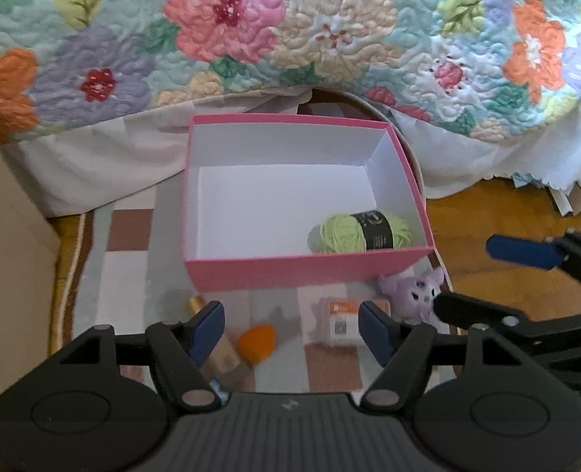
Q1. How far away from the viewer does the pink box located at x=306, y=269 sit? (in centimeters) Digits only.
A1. 34.3

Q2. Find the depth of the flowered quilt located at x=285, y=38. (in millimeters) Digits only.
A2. 321

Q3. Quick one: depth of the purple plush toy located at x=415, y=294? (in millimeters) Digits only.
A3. 391

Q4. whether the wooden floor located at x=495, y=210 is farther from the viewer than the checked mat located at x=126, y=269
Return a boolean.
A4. True

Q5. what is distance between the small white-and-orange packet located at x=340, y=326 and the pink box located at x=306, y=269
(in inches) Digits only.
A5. 3.2

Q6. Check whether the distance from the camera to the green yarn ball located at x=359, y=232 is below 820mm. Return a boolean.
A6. True

